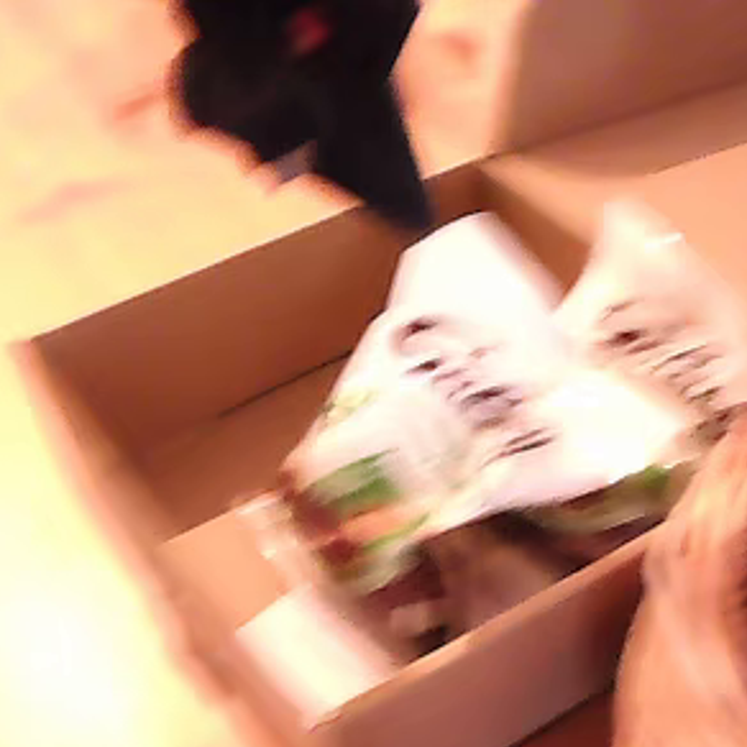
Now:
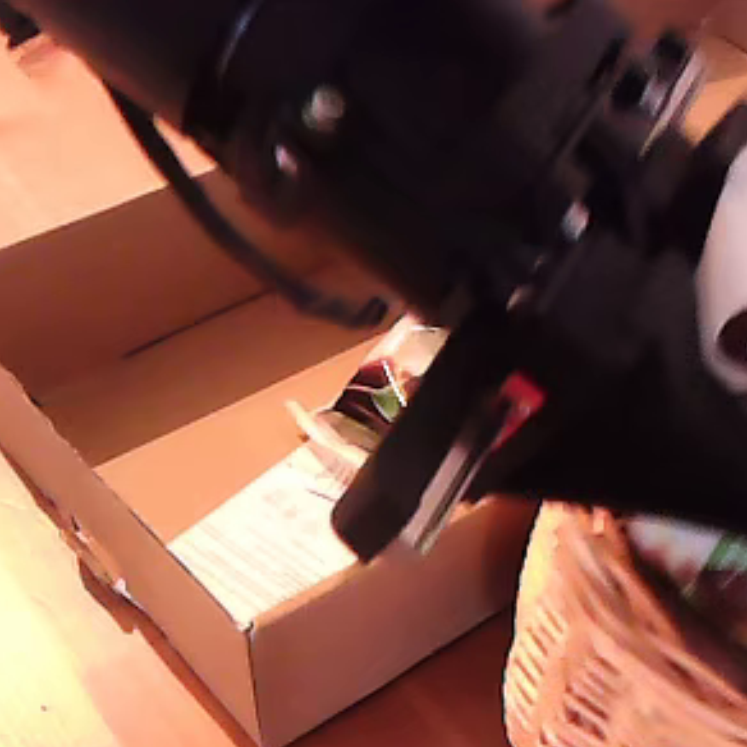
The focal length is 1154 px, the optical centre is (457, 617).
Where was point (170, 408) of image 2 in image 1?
[258, 473]
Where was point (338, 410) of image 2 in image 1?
hidden
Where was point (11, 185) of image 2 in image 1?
[102, 247]
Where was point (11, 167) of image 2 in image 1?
[102, 228]
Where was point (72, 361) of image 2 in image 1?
[161, 428]
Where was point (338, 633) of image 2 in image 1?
[432, 721]
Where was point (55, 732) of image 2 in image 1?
out of view
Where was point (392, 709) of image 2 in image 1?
out of view
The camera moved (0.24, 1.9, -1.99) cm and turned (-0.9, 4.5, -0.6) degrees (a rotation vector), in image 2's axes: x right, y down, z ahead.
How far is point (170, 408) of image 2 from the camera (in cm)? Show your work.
Same point in image 1: (258, 473)
Lens distortion: small
Without the rotation = (258, 473) rotated by (0.9, -4.5, 0.6) degrees = (164, 449)
Shift in y = 449 - 408 = 41 px
Pixels from centre = 449 - 617 = -168 px
Depth = (focal length * move down - pixels from centre * move ahead) / shift = (1154 * 1.9 - (-168) * (-1.99)) / 41 = (2192.6 - 334.32) / 41 = 1858.28 / 41 = 45.3 cm
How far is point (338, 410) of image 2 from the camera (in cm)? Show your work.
Same point in image 1: hidden, so can't triangulate
Depth ≈ 44.7 cm
